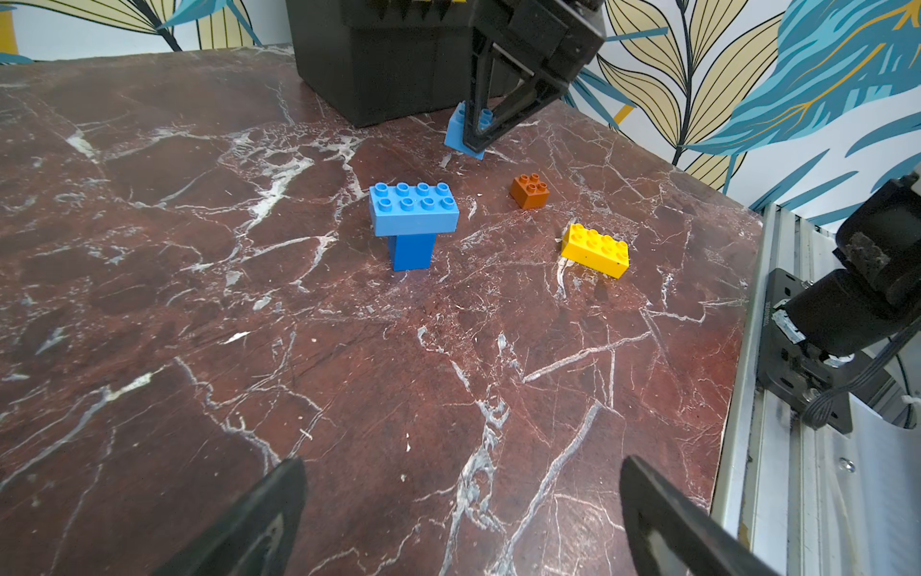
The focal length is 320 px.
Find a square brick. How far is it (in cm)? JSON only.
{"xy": [412, 249], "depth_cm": 26.6}
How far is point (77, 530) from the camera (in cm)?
14.5
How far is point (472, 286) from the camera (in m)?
0.285
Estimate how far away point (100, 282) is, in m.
0.215
